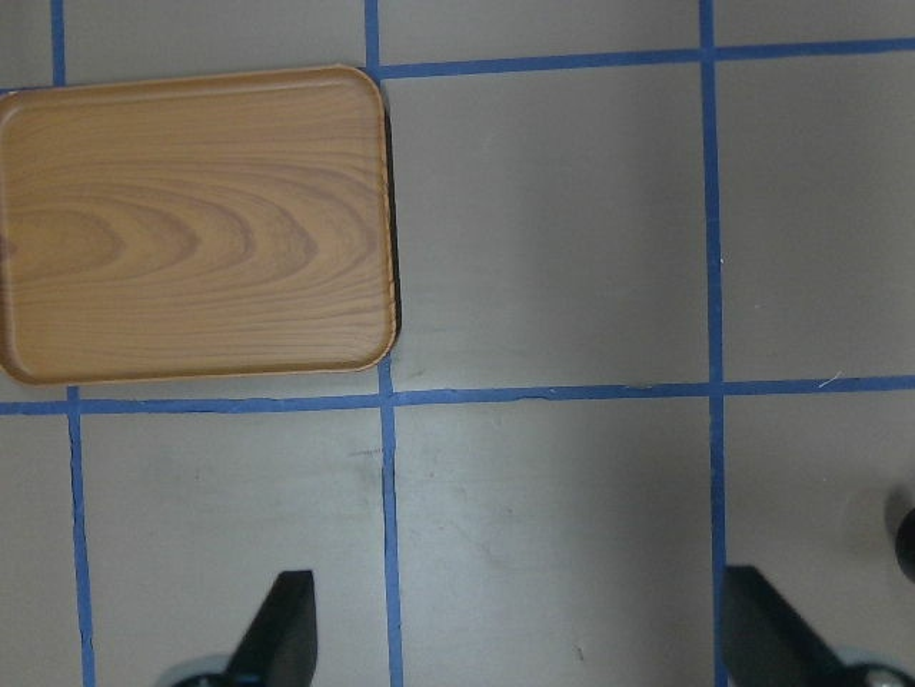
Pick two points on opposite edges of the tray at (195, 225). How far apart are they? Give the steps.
Actual size ≈ 22.0 cm
Edges: (185, 79), (199, 375)
Size in pixels = √((199 − 185)² + (375 − 79)²) = 296 px
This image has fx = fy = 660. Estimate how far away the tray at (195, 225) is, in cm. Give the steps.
Depth = focal length × actual size / size in pixels = 660 × 22.0 / 296 = 49.1 cm
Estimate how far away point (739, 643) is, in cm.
13.6
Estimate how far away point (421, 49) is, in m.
0.483
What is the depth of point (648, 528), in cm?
48.7
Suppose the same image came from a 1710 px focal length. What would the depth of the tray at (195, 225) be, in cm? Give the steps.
Depth = focal length × actual size / size in pixels = 1710 × 22.0 / 296 = 127.1 cm
